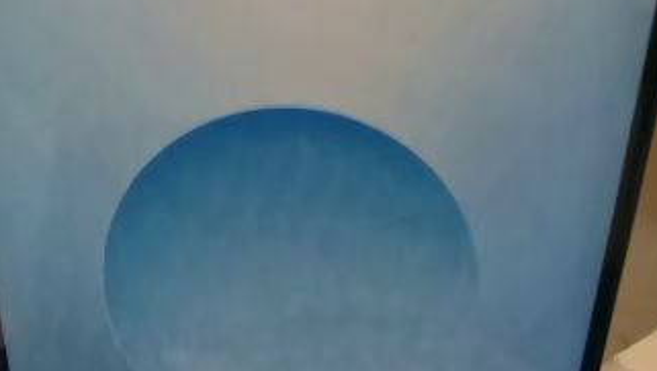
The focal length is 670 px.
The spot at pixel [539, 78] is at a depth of 2.9 in.
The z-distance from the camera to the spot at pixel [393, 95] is 2.9 in.
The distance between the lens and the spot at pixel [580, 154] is 3.0 in.
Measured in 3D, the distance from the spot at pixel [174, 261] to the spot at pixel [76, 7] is 1.2 in.
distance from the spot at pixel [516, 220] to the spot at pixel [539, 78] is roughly 0.6 in
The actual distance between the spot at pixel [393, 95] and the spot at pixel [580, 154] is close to 0.9 in.
